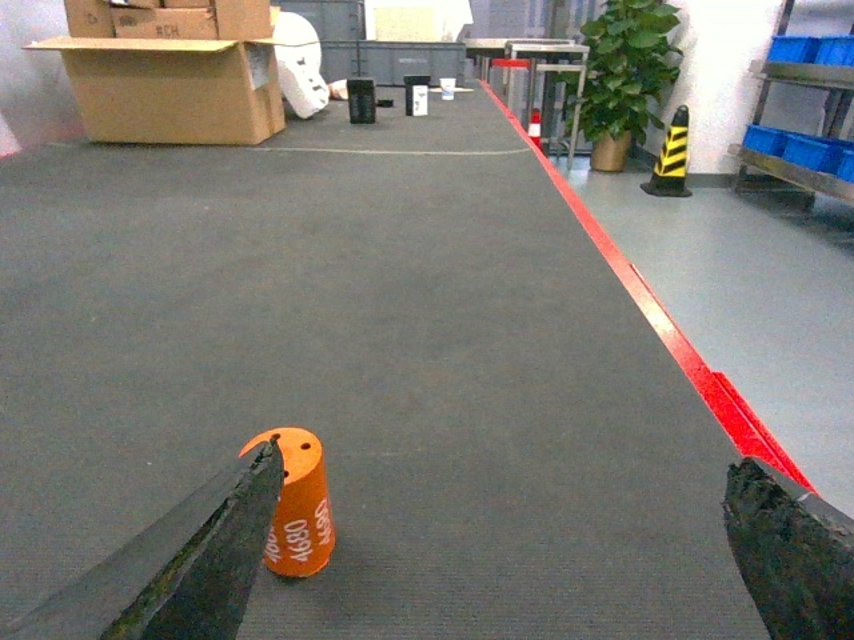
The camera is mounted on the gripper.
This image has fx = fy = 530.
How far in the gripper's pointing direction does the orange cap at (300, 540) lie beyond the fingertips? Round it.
roughly 12 centimeters
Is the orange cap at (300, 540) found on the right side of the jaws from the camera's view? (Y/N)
N
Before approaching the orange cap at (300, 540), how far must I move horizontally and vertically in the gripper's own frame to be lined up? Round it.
left by 9 centimeters / down by 18 centimeters
